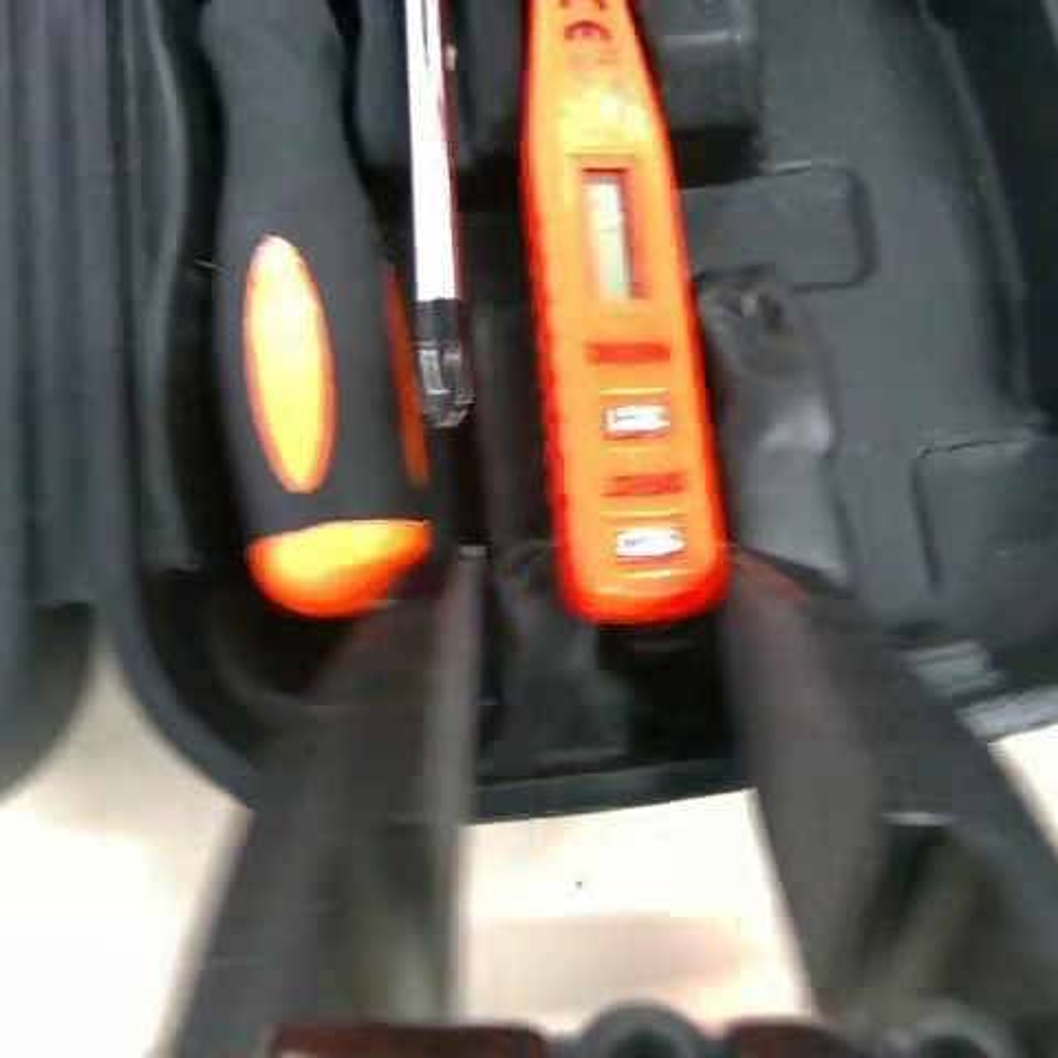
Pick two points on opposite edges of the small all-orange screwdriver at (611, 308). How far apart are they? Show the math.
Actual size ≈ 1.8 cm
Edge pixels: (536, 317), (694, 300)
Size in pixels = √((694 - 536)² + (317 - 300)²) = 159 px
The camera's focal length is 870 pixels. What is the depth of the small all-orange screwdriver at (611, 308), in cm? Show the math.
Distance = focal length · actual size / size in pixels = 870 · 1.8 / 159 = 9.8 cm
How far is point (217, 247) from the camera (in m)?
0.11
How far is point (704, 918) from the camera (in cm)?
11.3
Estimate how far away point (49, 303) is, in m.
0.10
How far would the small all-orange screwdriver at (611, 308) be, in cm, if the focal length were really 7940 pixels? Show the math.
Distance = focal length · actual size / size in pixels = 7940 · 1.8 / 159 = 89.9 cm
